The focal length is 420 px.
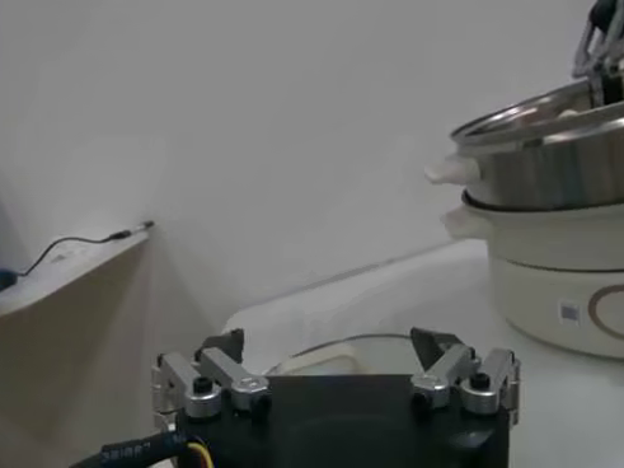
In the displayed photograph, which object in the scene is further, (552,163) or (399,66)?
(399,66)

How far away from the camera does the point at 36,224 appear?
2.606 feet

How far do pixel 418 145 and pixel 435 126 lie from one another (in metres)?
0.042

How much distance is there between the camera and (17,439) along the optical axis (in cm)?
91.3

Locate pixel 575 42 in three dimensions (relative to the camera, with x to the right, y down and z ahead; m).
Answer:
(0.430, -0.312, 0.684)

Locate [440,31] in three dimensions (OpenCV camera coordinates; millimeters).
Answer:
(212, -335, 692)

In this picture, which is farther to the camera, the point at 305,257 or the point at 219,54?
the point at 305,257

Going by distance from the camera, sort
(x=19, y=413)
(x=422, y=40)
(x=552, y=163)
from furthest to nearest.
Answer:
(x=19, y=413) → (x=422, y=40) → (x=552, y=163)

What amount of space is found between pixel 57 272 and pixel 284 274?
377mm

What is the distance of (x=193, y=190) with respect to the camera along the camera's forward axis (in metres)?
0.769

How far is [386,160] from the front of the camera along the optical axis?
2.448ft

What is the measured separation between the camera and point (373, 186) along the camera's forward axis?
75.8cm

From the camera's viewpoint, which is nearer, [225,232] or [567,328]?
[567,328]

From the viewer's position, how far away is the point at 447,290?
604 millimetres

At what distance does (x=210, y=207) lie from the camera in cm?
77.5

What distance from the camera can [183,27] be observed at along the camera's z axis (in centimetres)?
70.5

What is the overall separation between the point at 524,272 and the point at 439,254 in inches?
13.92

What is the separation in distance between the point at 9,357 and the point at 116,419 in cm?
25.8

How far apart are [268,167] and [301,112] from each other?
0.368 ft

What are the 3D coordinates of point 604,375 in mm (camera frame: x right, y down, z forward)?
(247, 119, 351)

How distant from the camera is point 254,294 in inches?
32.00

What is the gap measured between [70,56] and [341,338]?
66.6 cm

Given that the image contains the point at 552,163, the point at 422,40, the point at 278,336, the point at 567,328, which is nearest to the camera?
the point at 552,163
